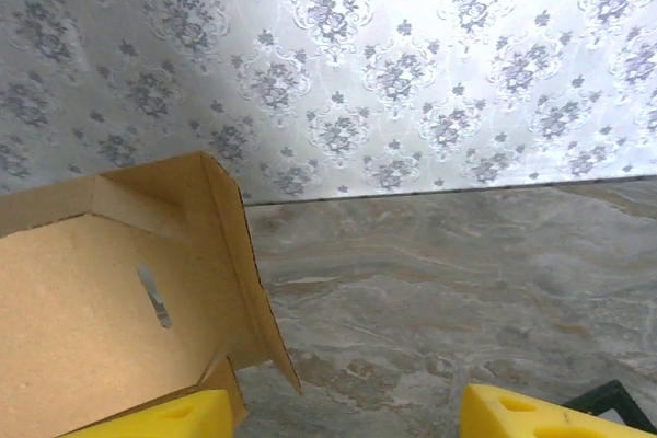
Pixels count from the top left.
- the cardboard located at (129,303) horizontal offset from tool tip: left: 11 cm
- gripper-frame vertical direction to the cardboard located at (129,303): down
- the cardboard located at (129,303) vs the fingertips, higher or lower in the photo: higher
